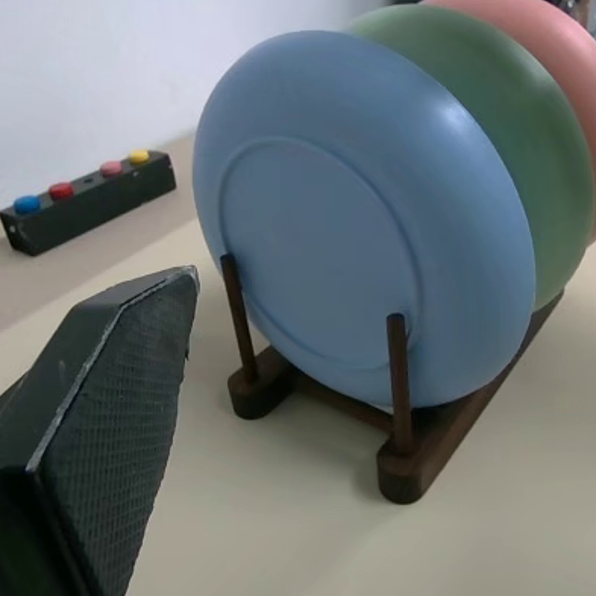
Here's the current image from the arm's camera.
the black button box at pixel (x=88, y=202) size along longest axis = 17.4 centimeters.
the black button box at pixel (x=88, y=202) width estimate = 5.0 centimeters.
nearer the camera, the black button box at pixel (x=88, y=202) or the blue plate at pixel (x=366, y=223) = The blue plate.
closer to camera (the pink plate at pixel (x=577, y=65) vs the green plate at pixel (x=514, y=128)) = The green plate.
